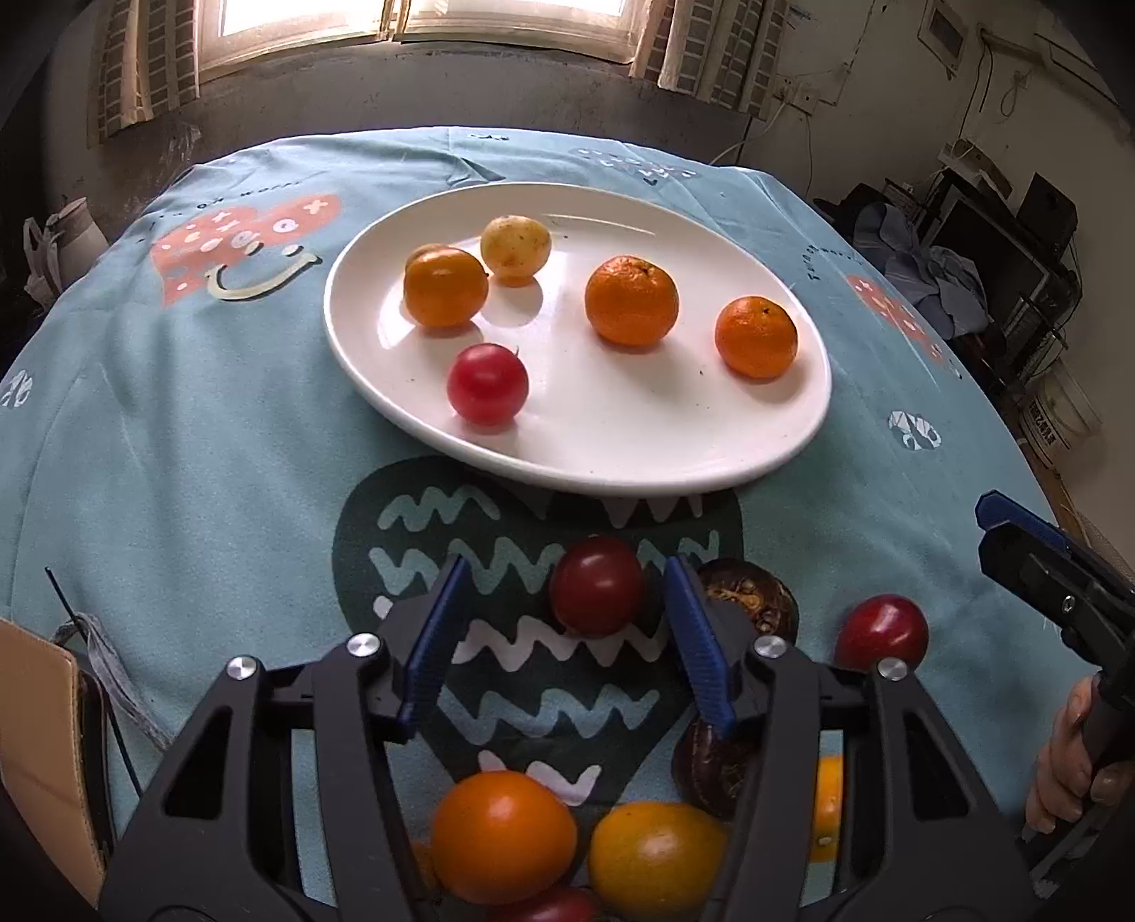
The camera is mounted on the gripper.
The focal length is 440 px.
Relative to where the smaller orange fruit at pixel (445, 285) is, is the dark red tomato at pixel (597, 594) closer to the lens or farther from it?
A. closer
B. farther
A
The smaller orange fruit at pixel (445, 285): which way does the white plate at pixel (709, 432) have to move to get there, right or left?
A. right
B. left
B
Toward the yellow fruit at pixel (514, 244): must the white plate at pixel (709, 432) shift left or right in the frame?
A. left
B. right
A
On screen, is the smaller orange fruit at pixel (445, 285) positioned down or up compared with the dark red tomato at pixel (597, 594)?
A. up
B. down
A
